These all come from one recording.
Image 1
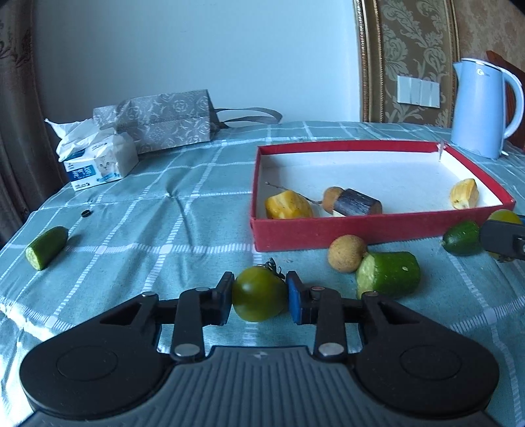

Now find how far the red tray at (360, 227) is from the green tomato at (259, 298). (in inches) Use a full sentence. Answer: The estimated distance from the red tray at (360, 227) to the green tomato at (259, 298) is 4.2 inches.
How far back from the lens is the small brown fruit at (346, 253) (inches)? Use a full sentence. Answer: The range from the camera to the small brown fruit at (346, 253) is 6.6 inches.
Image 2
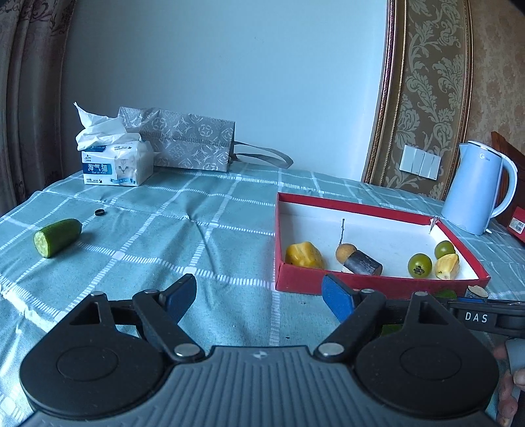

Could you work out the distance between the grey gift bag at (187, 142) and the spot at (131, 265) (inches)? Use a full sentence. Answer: Taking depth into account, the grey gift bag at (187, 142) and the spot at (131, 265) are 14.4 inches apart.
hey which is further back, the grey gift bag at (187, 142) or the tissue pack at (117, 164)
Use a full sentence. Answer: Of the two, the grey gift bag at (187, 142) and the tissue pack at (117, 164), the farther is the grey gift bag.
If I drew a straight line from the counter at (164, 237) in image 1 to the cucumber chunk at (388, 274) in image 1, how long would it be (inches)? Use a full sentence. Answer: A string stretched from the counter at (164, 237) in image 1 to the cucumber chunk at (388, 274) in image 1 would measure 8.2 inches.
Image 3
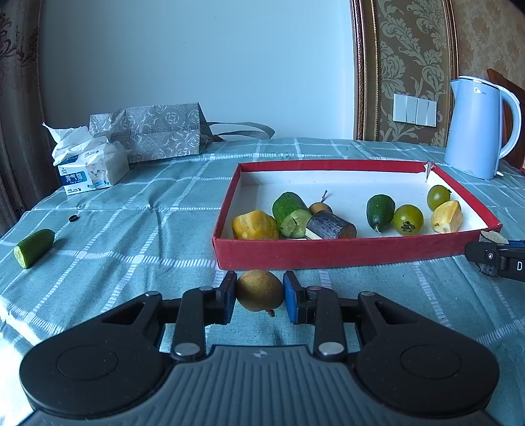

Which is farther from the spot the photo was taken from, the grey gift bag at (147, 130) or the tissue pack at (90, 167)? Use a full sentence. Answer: Comparing how far the grey gift bag at (147, 130) and the tissue pack at (90, 167) are from the camera, the farther is the grey gift bag.
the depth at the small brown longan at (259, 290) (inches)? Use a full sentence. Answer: In this image, the depth of the small brown longan at (259, 290) is roughly 5.2 inches.
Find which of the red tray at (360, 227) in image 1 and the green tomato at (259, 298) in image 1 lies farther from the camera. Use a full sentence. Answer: In terms of distance to the camera, between the red tray at (360, 227) in image 1 and the green tomato at (259, 298) in image 1 the larger belongs to the red tray.
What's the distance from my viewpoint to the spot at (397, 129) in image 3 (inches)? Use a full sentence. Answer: The spot at (397, 129) in image 3 lies at roughly 25.9 inches from the camera.
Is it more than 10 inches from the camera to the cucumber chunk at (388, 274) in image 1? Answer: No.
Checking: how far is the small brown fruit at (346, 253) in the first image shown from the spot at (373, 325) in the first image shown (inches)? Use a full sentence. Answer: The distance from the small brown fruit at (346, 253) in the first image shown to the spot at (373, 325) in the first image shown is 3.9 inches.
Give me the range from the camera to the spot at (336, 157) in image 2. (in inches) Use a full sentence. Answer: Relative to the camera, the spot at (336, 157) in image 2 sits at a depth of 31.0 inches.
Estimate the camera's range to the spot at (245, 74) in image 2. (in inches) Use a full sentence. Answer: The camera sees the spot at (245, 74) in image 2 at a depth of 27.7 inches.
